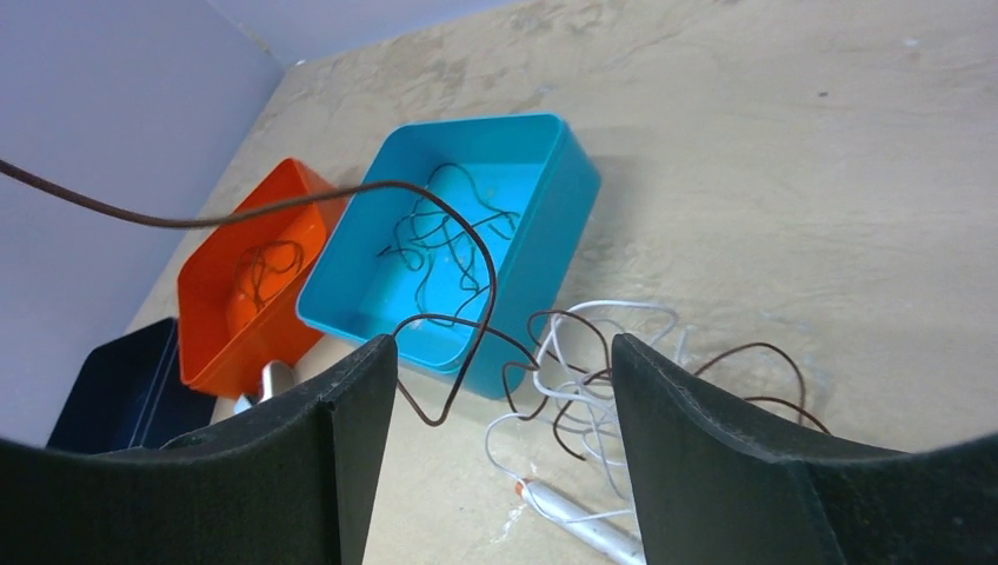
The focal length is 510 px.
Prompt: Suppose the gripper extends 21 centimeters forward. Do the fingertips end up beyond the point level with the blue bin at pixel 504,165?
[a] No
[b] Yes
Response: [a] No

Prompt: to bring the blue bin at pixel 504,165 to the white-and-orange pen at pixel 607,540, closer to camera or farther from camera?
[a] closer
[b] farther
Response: [a] closer

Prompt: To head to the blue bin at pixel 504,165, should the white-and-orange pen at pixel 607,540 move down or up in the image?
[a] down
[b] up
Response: [b] up

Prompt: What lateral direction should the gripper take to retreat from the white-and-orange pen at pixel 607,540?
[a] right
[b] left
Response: [b] left

